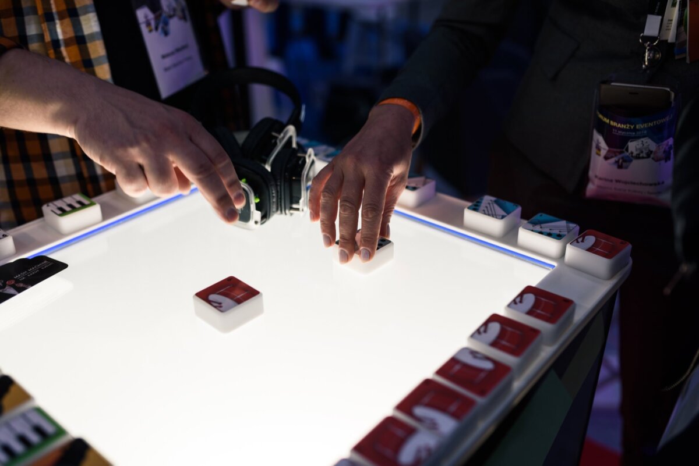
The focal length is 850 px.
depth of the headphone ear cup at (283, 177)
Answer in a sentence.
The camera is separated from the headphone ear cup at (283, 177) by 98.0 cm.
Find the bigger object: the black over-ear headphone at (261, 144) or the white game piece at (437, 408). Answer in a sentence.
By real-world size, the winner out of the black over-ear headphone at (261, 144) and the white game piece at (437, 408) is the black over-ear headphone.
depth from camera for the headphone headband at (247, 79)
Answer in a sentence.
From the lens, the headphone headband at (247, 79) is about 111.3 cm away.
